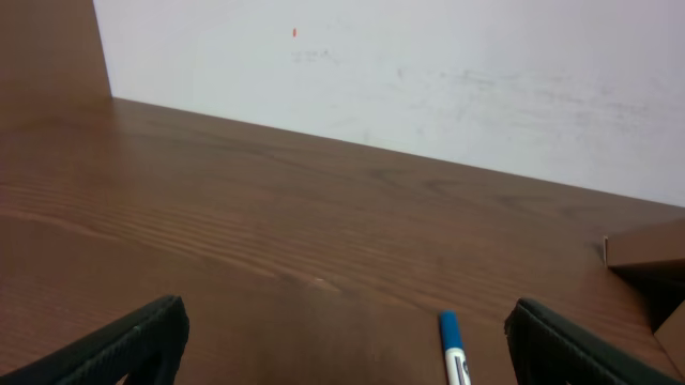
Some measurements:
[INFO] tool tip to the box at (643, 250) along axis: 24.1 centimeters
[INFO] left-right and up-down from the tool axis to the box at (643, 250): right: 32.7 centimeters, down: 15.0 centimeters
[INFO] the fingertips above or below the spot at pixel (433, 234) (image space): below
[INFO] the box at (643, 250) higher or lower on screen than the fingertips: higher
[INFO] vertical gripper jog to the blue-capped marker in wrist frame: down: 15.5 centimeters
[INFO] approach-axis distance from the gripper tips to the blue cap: 15.0 centimeters
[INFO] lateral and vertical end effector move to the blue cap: right: 8.9 centimeters, down: 15.5 centimeters
